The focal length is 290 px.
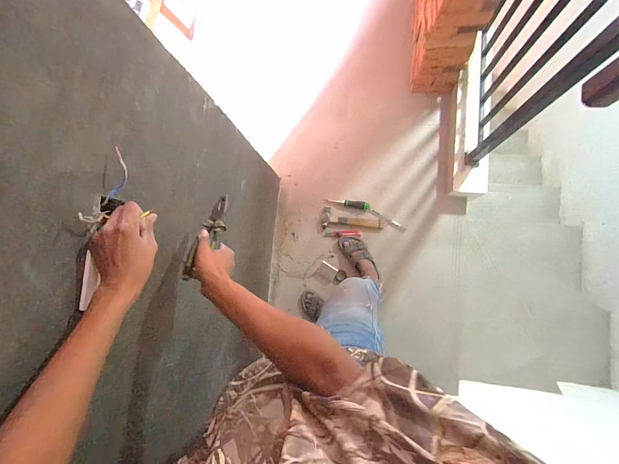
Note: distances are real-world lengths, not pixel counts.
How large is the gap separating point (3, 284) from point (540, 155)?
9.163ft

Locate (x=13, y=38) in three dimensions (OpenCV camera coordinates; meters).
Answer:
(-0.311, -0.203, 0.310)

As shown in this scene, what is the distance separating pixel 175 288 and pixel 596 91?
38.94 inches

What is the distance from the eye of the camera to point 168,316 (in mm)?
615

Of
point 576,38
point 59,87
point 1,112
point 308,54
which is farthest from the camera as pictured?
point 308,54

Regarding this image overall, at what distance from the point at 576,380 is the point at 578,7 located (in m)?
1.58

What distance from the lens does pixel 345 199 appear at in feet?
4.86

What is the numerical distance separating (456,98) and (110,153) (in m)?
1.43

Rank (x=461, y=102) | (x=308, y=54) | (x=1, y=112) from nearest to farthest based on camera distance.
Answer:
(x=1, y=112)
(x=461, y=102)
(x=308, y=54)

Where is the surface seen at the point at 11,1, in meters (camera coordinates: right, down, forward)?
(-0.308, -0.238, 0.304)

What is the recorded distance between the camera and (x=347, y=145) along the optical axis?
150.0 cm

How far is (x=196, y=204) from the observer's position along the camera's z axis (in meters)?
0.70

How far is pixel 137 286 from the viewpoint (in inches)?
16.31

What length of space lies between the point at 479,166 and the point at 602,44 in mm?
723

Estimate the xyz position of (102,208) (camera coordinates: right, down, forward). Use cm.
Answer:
(-31.4, -3.6, 44.7)

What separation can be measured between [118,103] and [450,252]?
1463mm

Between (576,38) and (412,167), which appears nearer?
(576,38)

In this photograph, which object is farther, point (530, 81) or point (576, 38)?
point (530, 81)

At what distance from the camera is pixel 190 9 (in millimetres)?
1683

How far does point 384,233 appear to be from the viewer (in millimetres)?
1435

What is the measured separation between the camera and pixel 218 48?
5.648 ft

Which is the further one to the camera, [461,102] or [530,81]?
[461,102]

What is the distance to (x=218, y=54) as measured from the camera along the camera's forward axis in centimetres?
167.2
